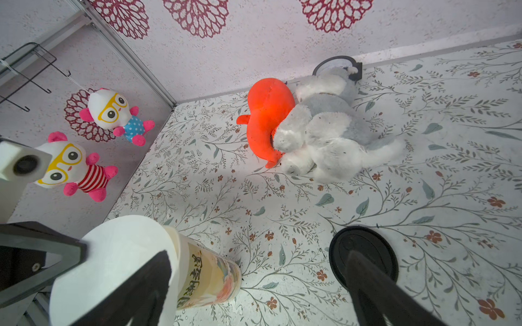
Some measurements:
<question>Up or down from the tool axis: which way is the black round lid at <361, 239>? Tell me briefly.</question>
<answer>It's down.</answer>
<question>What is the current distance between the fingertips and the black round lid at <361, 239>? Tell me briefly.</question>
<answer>25.7 centimetres, roughly.</answer>
